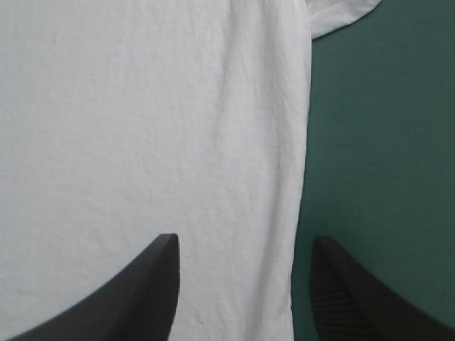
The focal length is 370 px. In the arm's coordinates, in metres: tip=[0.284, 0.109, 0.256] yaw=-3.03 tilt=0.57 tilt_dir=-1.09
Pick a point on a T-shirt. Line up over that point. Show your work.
T-shirt: at (153, 116)
Spot straight below the gripper: (289, 242)
Gap right in the image ≈ -0.116 m
Gap up in the image ≈ 0.104 m
Image right, in the arm's axes = (cos(yaw), sin(yaw)) = (cos(-3.03), sin(-3.03)) = (-0.994, -0.111)
Image up, in the arm's axes = (-sin(yaw), cos(yaw)) = (0.111, -0.994)
Move = gap right · image right + gap up · image up = -0.116 · (-0.994, -0.111) + 0.104 · (0.111, -0.994) = (0.127, -0.090) m
New position = tip + move = (0.284, 0.109) + (0.127, -0.090) = (0.411, 0.019) m
Length of the move = √(0.127² + (-0.090)²) = 0.156 m
Lined up before the move (within 0.02 m)? 0.156 ≥ 0.02, so no
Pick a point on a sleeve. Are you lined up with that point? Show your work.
Sleeve: at (329, 15)
Spot straight below the gripper: (289, 242)
Gap right in the image ≈ 0.032 m
Gap up in the image ≈ 0.186 m
Image right, in the arm's axes = (cos(yaw), sin(yaw)) = (cos(-3.03), sin(-3.03)) = (-0.994, -0.111)
Image up, in the arm's axes = (-sin(yaw), cos(yaw)) = (0.111, -0.994)
Move = gap right · image right + gap up · image up = 0.032 · (-0.994, -0.111) + 0.186 · (0.111, -0.994) = (-0.011, -0.188) m
New position = tip + move = (0.284, 0.109) + (-0.011, -0.188) = (0.273, -0.079) m
Length of the move = √((-0.011)² + (-0.188)²) = 0.188 m
Lined up (within 0.02 m)? 0.188 ≥ 0.02, so no
